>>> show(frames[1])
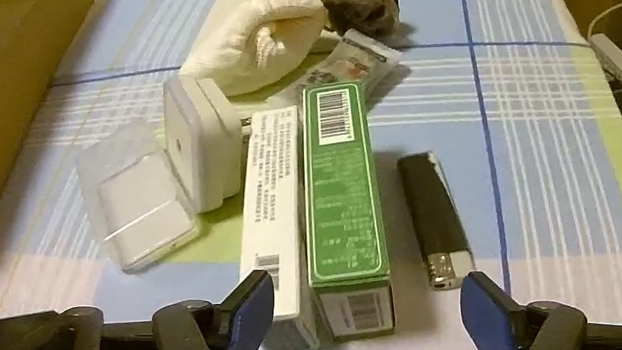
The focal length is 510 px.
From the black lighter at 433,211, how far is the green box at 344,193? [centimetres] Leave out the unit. 6.5
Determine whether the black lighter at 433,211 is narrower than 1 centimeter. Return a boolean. false
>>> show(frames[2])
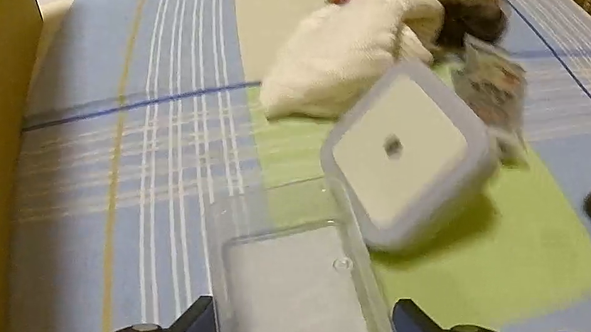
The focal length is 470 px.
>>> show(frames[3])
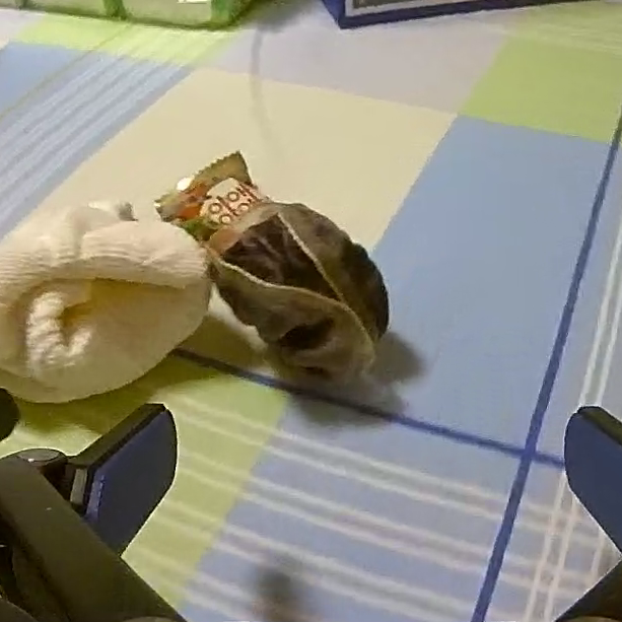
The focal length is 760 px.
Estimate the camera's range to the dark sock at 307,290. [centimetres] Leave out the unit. 20.5
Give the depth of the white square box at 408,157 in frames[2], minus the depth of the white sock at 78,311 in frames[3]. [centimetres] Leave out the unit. -3.6
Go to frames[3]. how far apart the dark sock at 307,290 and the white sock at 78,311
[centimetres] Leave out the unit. 7.0
